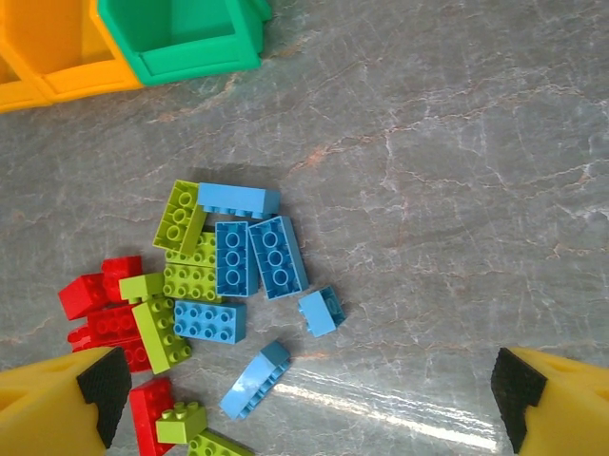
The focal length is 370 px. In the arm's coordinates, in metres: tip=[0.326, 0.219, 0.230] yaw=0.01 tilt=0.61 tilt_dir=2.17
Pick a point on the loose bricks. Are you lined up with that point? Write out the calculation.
Loose bricks: pixel (235, 257)
Where the gripper would land if it went straight down: (406, 279)
Error right in the image ≈ -0.145 m
Error up in the image ≈ 0.015 m
Image right, in the arm's axes = (cos(yaw), sin(yaw)) = (cos(0.01), sin(0.01)) = (1.000, 0.010)
Image up, in the arm's axes = (-sin(yaw), cos(yaw)) = (-0.010, 1.000)
Move = error right × image right + error up × image up = -0.145 × (1.000, 0.010) + 0.015 × (-0.010, 1.000) = (-0.145, 0.014) m
New position = tip + move = (0.326, 0.219) + (-0.145, 0.014) = (0.181, 0.233) m
Length of the move = √((-0.145)² + 0.014²) = 0.146 m
Lined up (within 0.02 m)? 0.146 ≥ 0.02, so no
